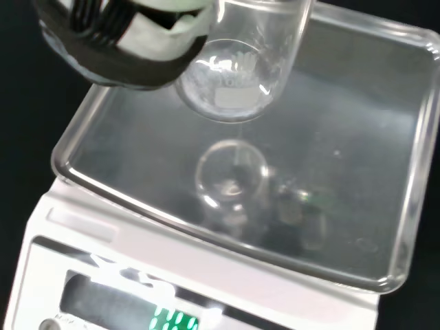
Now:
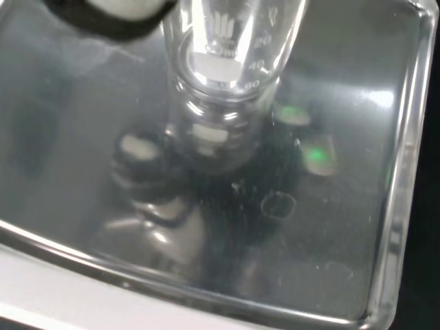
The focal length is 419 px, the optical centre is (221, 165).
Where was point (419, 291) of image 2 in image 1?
[428, 263]
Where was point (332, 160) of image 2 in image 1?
[363, 167]
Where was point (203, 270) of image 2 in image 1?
[267, 241]
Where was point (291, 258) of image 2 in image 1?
[331, 236]
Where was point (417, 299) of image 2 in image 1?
[426, 268]
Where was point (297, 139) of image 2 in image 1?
[336, 152]
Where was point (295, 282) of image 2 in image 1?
[333, 252]
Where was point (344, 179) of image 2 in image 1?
[372, 181]
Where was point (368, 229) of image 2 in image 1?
[389, 217]
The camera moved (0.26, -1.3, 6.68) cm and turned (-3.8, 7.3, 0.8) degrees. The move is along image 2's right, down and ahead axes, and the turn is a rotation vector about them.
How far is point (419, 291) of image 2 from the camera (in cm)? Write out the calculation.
Same point in image 1: (428, 263)
Lens distortion: small
Without the rotation = (428, 263) rotated by (3.8, -7.3, -0.8) degrees = (364, 227)
Shift in y = 227 − 291 = -64 px
Pixels from centre = 227 − 165 = 62 px
Depth = (focal length × move down − pixels from centre × move ahead) ÷ shift = (419 × (-1.3) − 62 × 6.68) ÷ (-64) = (-544.7 − 414.16) ÷ (-64) = -958.86 ÷ (-64) = 15.0 cm
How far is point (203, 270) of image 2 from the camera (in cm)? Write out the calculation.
Same point in image 1: (267, 241)
Lens distortion: small
Without the rotation = (267, 241) rotated by (3.8, -7.3, -0.8) degrees = (214, 212)
Shift in y = 212 − 270 = -58 px
Pixels from centre = 212 − 165 = 47 px
Depth = (focal length × move down − pixels from centre × move ahead) ÷ shift = (419 × (-1.3) − 47 × 6.68) ÷ (-58) = (-544.7 − 313.96) ÷ (-58) = -858.66 ÷ (-58) = 14.8 cm
